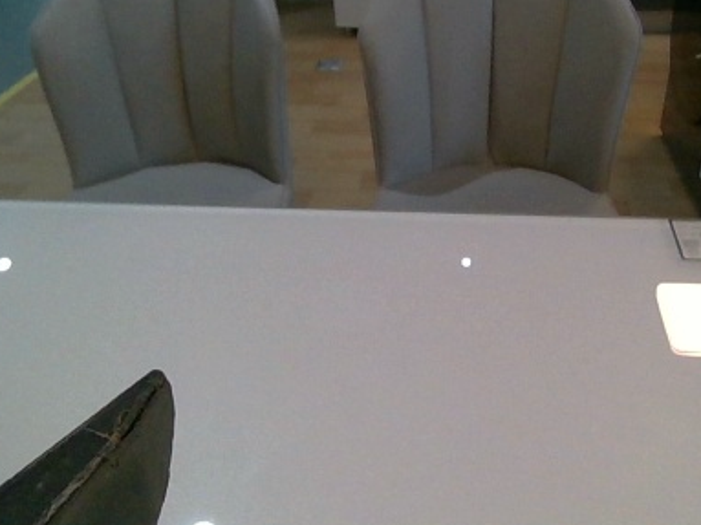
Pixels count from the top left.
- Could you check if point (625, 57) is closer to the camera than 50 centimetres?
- nope
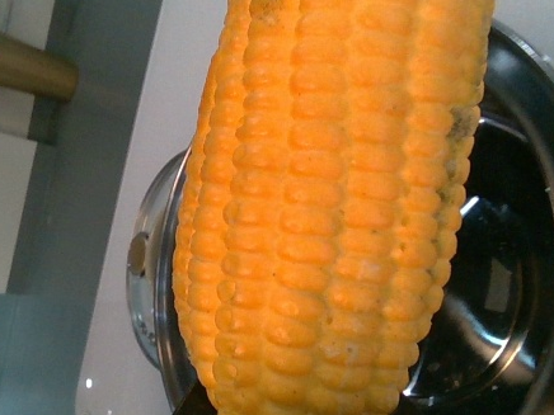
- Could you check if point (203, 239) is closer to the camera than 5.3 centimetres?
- nope
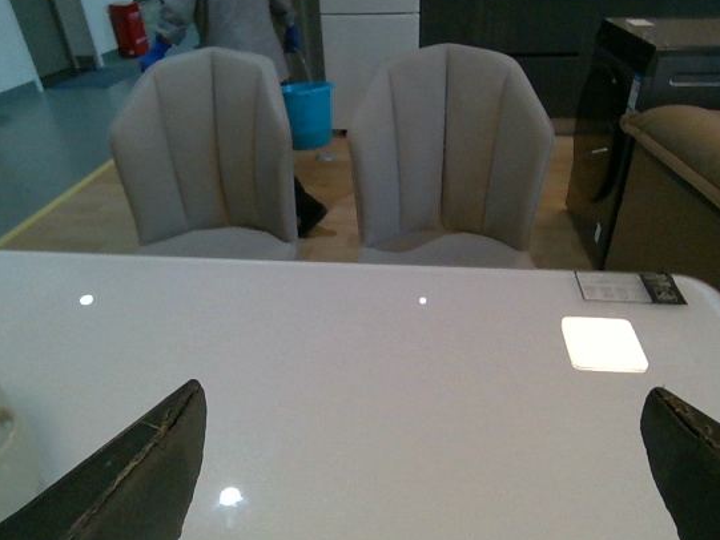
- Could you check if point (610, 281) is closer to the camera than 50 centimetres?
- nope
